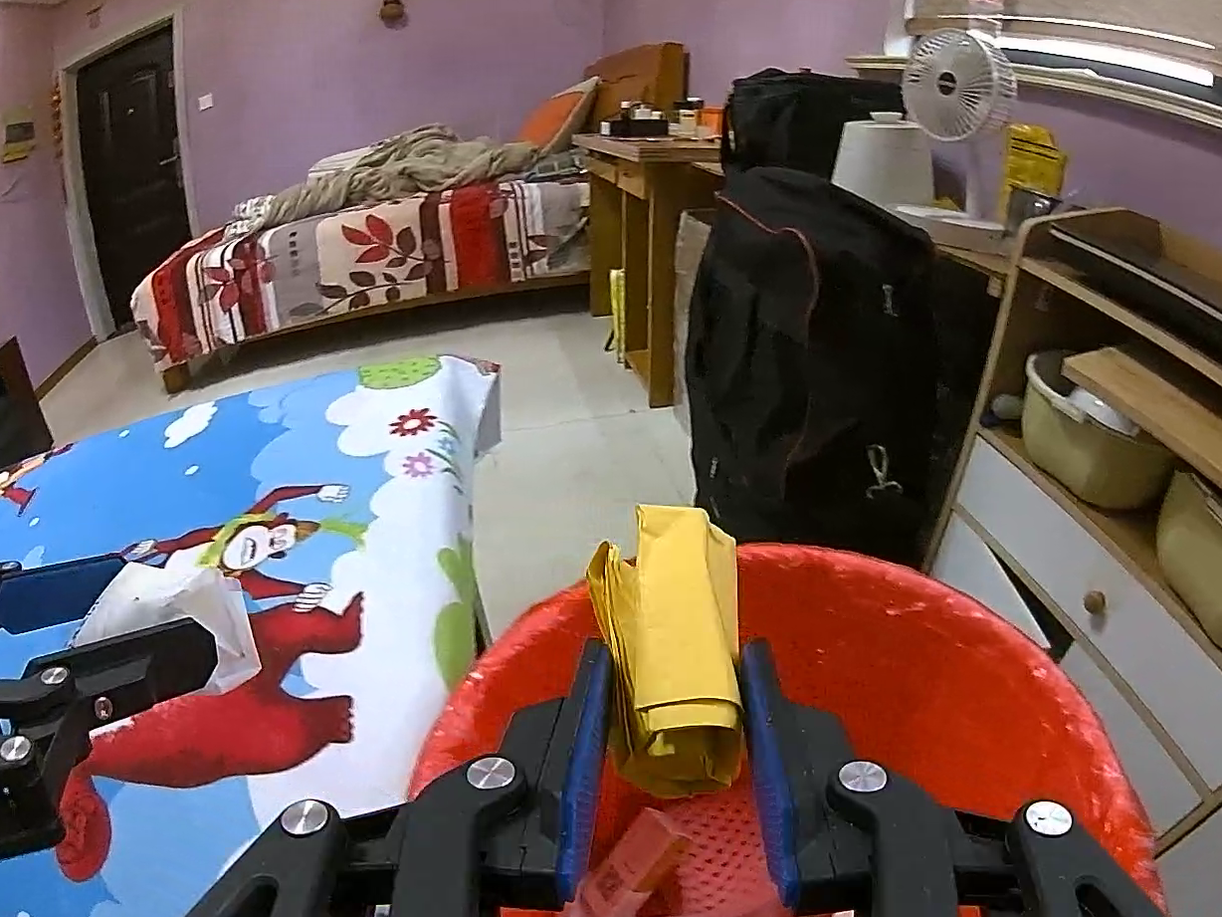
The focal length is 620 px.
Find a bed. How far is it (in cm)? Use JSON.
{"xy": [352, 271], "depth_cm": 190.0}
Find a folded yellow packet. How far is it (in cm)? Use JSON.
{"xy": [676, 637], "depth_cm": 11.0}
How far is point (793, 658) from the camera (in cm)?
28.4
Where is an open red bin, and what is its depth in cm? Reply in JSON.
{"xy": [969, 678], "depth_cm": 24.8}
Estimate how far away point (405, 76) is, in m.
2.592
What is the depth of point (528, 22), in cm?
262.1
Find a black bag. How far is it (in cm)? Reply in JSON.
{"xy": [799, 359], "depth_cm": 70.1}
